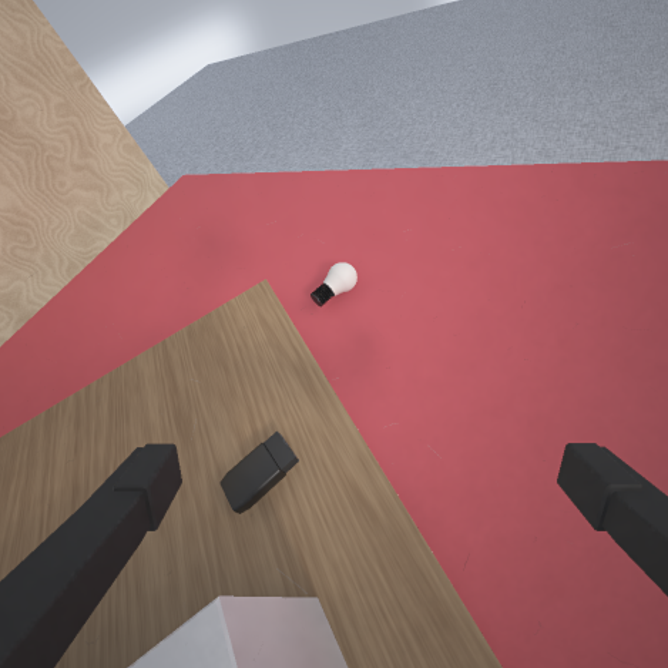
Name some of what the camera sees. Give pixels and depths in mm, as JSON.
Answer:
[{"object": "plug", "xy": [258, 473], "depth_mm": 201}, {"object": "bulb", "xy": [335, 282], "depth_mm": 266}]

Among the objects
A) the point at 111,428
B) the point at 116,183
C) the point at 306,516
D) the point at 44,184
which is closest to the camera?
the point at 306,516

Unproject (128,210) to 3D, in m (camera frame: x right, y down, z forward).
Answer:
(-0.335, -0.204, 0.550)

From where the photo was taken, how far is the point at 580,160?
1.407 m

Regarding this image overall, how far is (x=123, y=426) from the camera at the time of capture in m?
0.266

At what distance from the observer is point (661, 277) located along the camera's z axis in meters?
0.213

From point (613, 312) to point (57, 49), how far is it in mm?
675

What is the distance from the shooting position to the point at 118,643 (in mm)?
184

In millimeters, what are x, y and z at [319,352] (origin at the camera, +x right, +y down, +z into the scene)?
(-11, 12, 255)

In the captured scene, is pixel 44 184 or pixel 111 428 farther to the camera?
pixel 44 184

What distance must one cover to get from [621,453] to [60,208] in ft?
2.116

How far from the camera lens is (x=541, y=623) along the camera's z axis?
147mm

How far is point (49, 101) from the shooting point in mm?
433

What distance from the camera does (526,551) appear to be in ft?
0.525

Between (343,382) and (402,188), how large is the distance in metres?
0.218

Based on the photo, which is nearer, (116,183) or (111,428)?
(111,428)

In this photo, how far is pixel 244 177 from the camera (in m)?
0.464

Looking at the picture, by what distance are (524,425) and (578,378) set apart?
0.041 m
